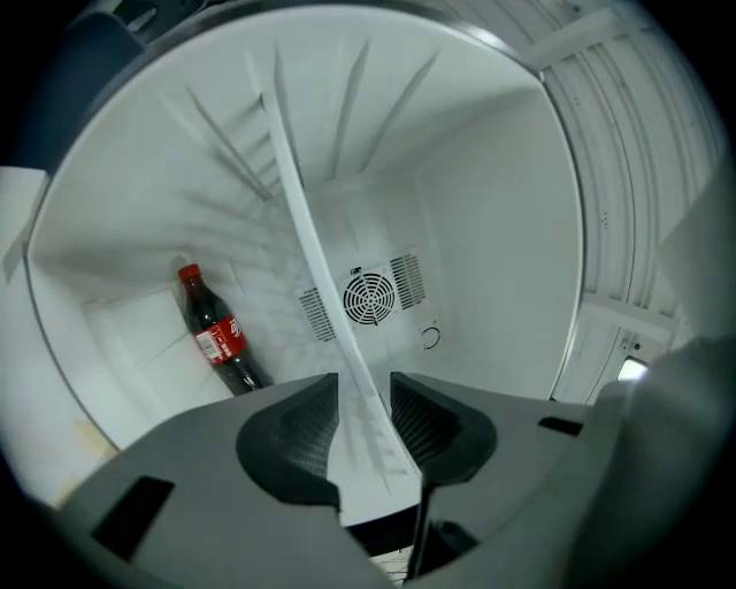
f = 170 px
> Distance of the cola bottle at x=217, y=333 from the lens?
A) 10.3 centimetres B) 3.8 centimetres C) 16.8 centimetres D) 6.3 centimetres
C
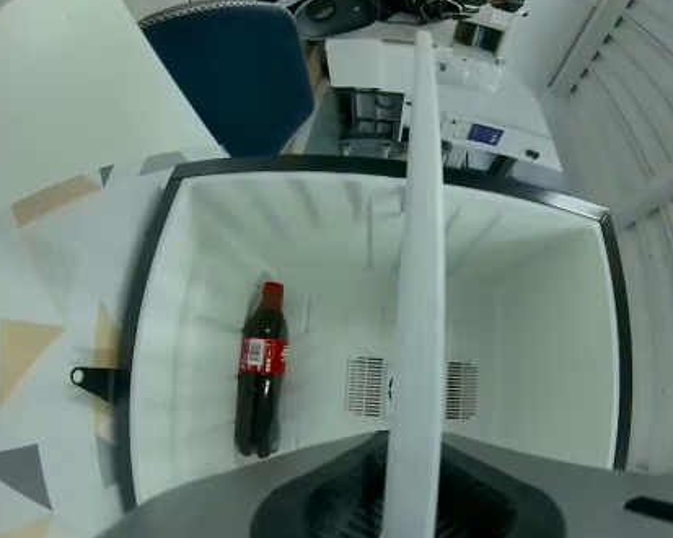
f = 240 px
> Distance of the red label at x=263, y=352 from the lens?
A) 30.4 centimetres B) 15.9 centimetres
A
